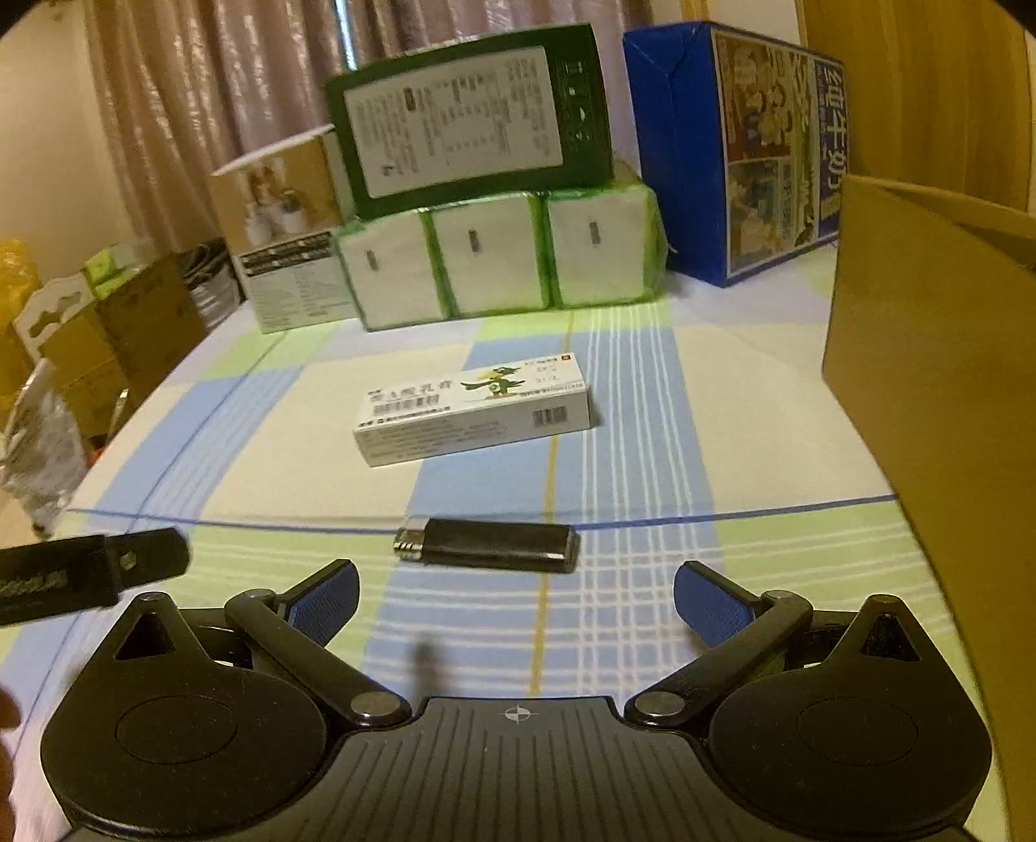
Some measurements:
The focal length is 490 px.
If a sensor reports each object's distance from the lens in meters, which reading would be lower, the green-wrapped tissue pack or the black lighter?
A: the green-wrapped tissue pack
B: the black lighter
B
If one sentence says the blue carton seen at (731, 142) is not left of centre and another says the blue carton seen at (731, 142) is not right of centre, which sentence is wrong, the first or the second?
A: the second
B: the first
A
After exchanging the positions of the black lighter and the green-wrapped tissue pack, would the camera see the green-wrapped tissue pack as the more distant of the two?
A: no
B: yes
A
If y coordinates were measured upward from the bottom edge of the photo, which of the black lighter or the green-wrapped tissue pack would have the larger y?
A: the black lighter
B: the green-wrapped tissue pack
B
